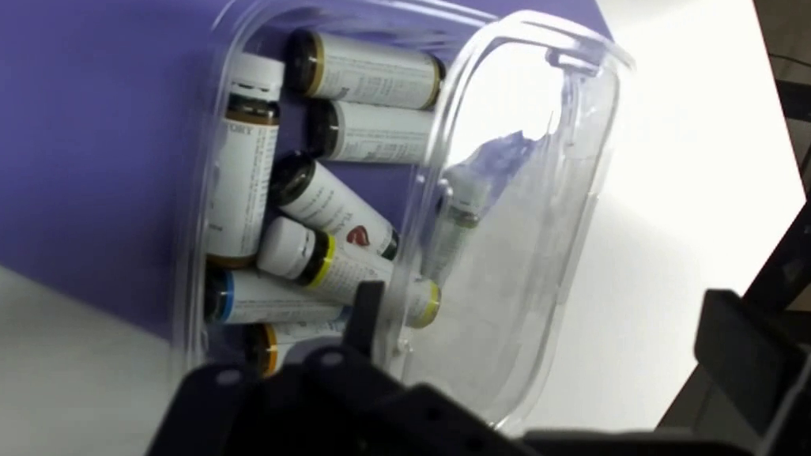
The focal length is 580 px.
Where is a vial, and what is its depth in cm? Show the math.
Position in the image: (348, 69)
Endpoints: (285, 59), (439, 89)
Size in the image = √((439 − 285)² + (89 − 59)²) = 157 px
True size ≈ 6.3 cm
Depth = focal length × true size ÷ size in the image = 580 × 6.3 ÷ 157 = 23.3 cm
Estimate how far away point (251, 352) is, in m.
0.249
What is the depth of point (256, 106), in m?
0.199
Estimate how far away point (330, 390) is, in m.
0.105
